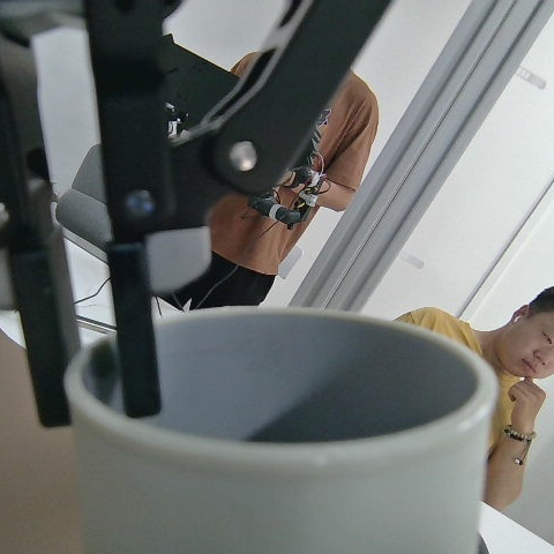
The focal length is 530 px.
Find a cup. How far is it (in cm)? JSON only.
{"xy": [323, 432], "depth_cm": 15.8}
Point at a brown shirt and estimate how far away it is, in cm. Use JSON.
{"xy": [246, 237], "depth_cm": 158.1}
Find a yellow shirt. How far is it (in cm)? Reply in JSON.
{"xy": [459, 329], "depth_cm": 151.7}
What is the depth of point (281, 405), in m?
0.161
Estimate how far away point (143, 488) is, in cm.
9.0
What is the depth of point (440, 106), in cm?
45.8
